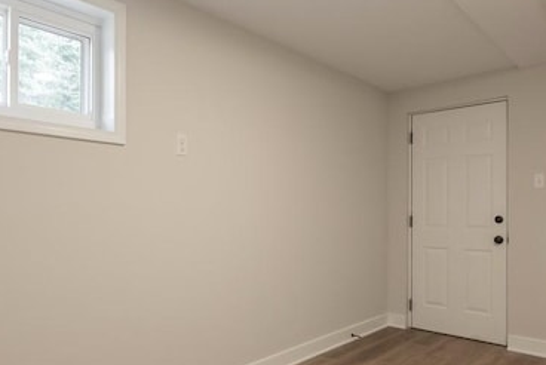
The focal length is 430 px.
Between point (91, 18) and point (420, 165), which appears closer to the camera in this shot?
point (91, 18)

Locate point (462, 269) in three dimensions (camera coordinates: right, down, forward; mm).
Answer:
(1737, 810, 3896)

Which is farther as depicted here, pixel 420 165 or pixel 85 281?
pixel 420 165

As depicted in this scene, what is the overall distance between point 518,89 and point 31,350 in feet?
12.9

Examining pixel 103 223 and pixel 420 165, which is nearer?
pixel 103 223

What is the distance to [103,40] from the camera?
2.27 metres

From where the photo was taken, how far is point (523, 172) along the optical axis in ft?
11.8

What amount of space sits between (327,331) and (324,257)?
635 millimetres

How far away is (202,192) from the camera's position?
262 cm

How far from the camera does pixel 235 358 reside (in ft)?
9.02

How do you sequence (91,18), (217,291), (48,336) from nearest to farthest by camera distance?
(48,336), (91,18), (217,291)

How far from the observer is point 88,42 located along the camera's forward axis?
2.25 m

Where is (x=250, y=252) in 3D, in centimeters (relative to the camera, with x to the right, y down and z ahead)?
(-16, 49, 291)

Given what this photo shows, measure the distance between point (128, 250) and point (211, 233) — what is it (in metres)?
0.58

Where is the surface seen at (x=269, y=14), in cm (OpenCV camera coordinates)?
(-3, -104, 273)

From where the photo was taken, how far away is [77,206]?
203cm

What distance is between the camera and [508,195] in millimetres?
3661

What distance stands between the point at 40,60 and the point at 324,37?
183 centimetres

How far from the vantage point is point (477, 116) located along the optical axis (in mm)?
3901

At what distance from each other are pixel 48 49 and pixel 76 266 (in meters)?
1.06

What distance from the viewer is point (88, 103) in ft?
7.29

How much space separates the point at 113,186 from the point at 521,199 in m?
3.22

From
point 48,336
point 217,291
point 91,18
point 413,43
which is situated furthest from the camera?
point 413,43
